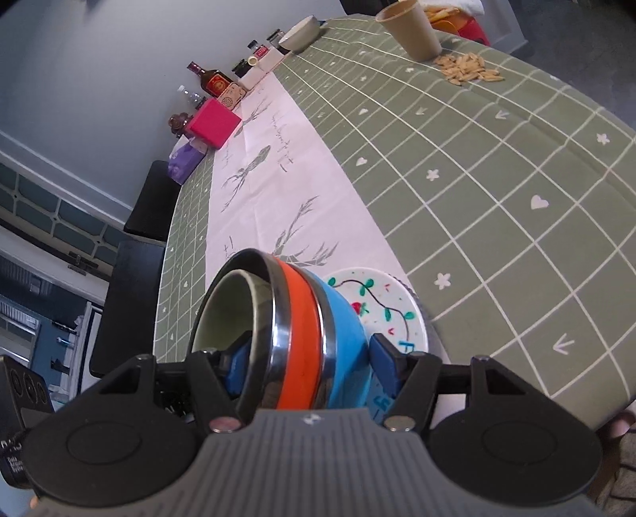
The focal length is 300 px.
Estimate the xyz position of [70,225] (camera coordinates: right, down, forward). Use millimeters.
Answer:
(-1507, -267, 1383)

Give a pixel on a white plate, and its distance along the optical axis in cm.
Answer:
(381,302), 21.4 cm

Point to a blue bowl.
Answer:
[341, 318]

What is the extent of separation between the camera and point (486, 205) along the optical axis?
0.205 metres

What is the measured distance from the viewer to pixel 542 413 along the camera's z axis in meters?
0.049

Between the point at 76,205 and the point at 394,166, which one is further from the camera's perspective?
the point at 76,205

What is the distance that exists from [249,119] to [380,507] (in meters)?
0.852

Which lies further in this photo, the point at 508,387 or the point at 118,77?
the point at 118,77

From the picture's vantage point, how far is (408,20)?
10.85 inches

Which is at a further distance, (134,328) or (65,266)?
(65,266)

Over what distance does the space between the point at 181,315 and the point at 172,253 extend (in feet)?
0.813

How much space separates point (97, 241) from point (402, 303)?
1.967 metres

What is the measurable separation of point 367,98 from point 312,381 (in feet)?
1.342

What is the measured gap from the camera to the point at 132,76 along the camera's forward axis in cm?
82.6

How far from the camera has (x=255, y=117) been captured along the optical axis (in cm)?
69.8

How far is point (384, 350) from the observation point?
11.8 centimetres

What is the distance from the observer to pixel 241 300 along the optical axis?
0.173 m

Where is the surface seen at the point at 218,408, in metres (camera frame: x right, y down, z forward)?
(-0.022, 0.033, 0.063)

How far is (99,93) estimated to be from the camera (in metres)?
0.822

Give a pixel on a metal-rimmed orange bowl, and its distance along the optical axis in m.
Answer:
(298, 310), 0.121 m
